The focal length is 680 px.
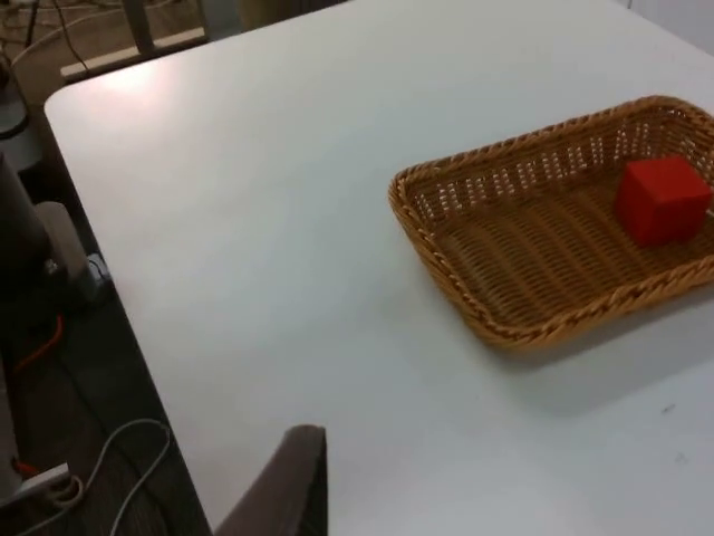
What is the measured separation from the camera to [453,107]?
2.443 feet

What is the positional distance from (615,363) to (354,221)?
255 mm

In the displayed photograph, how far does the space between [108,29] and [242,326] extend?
2363mm

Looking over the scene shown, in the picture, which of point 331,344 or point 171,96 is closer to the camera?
point 331,344

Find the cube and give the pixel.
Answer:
[664,200]

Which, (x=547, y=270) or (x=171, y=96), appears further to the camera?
(x=171, y=96)

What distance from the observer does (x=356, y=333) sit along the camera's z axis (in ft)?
1.769

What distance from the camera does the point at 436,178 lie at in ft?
1.873

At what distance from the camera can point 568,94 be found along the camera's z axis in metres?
0.754

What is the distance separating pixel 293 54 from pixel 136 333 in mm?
442

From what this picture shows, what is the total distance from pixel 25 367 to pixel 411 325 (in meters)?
1.276

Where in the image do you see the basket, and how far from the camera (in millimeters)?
[524,251], 573 millimeters

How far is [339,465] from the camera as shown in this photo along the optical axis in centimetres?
46.3

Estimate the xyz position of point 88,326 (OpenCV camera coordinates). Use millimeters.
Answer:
(-627, 93, 1610)

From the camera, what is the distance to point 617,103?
2.424 feet

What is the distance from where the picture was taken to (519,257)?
1.869ft

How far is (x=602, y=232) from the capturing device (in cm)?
58.5

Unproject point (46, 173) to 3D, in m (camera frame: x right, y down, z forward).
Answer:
(-0.834, -0.306, 1.851)

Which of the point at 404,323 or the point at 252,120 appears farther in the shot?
the point at 252,120
